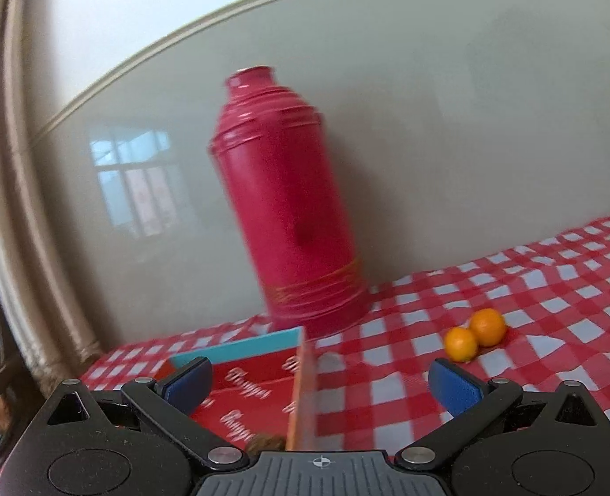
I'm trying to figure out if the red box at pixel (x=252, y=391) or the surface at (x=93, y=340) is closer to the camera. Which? The red box at pixel (x=252, y=391).
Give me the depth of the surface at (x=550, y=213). 47.6 cm.
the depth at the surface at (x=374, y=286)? 52.0 cm.
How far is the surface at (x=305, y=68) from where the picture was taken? 48.7 cm.
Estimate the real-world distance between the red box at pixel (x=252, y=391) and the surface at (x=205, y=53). 54.8 cm.
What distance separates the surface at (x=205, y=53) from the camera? 49.9 cm.
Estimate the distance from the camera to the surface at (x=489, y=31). 42.0 cm.
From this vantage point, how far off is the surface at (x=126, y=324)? 64.2 cm.
